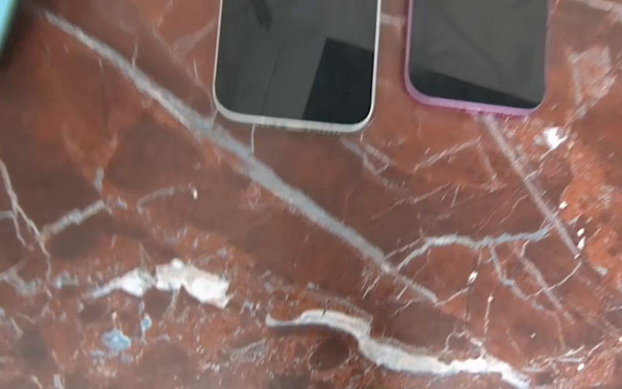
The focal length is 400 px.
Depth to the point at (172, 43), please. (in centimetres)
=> Close to 19.9 cm.
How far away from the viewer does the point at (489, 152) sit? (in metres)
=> 0.185 m from the camera.
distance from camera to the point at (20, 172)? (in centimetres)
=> 19.6 cm.
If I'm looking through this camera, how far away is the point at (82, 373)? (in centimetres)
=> 18.4 cm or so.
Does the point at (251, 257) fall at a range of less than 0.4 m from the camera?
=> yes
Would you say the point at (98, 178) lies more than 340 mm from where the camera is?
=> no
